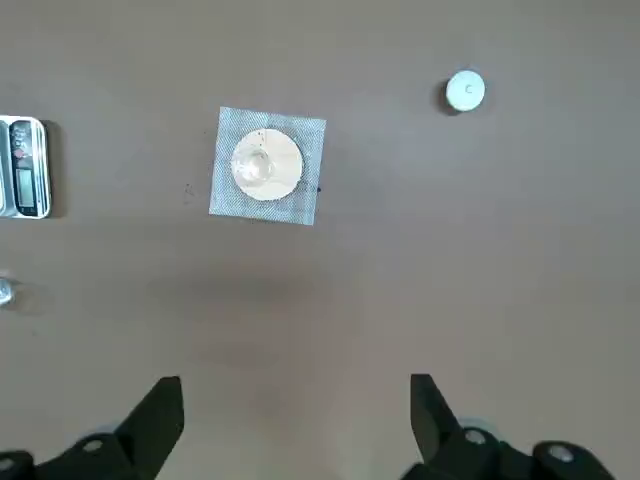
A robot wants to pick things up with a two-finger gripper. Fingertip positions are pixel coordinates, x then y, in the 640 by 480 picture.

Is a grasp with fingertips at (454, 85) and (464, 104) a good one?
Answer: No

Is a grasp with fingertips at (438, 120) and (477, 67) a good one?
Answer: Yes

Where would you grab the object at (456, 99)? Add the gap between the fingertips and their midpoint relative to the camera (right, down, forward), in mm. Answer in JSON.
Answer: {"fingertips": [[446, 73], [471, 116]], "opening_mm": 71, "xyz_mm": [197, -209, 549]}

